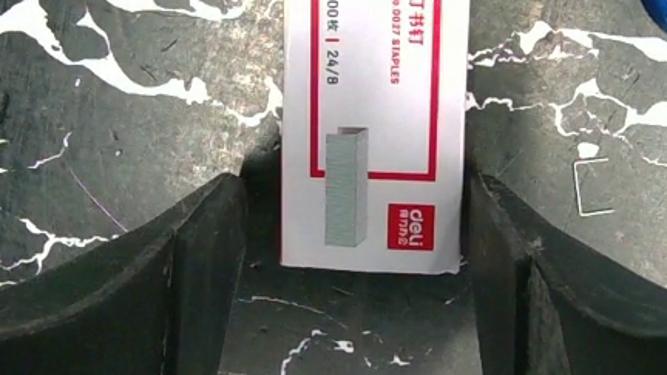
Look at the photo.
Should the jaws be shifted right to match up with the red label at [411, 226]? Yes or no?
yes
